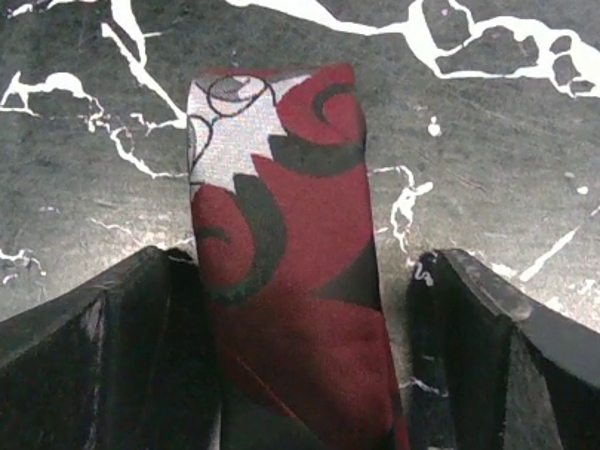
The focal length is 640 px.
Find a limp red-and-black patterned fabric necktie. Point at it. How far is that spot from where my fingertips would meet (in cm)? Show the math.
Where the fingertips would meet: at (297, 261), depth ≈ 14.9 cm
Limp red-and-black patterned fabric necktie: at (314, 437), depth ≈ 11.4 cm
Forward = object depth − fingertip depth = 11.4 − 14.9 = -3.5 cm
Right of the fingertips ≈ 0.5 cm
Down from the fingertips ≈ 2.7 cm
Total distance = √(forward² + right² + down²) = √((-3.5)² + 0.5² + 2.7²) = 4.4 cm
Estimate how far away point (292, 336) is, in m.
0.11
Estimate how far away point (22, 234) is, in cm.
15.5
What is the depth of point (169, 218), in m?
0.16
